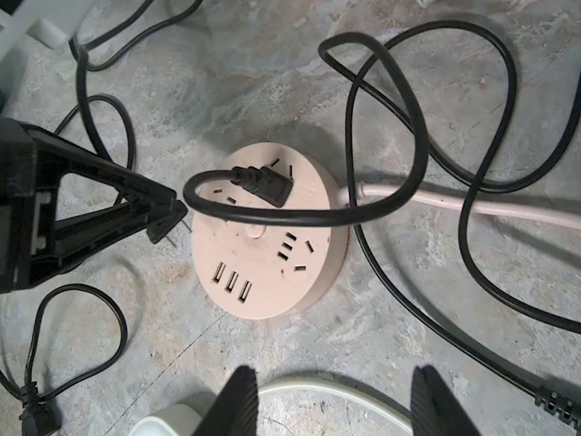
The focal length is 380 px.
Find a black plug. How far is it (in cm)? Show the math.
Position in the image: (261, 182)
Edge pixels: (234, 167), (288, 196)
Size in pixels = sqrt((288 - 234)**2 + (196 - 167)**2) = 61 px
Physical size ~ 3.9 cm
Distance from the camera = focal length * physical size / size in pixels = 380 * 3.9 / 61 = 24.3 cm
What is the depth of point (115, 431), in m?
0.298
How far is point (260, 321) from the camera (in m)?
0.270
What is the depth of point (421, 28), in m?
0.248
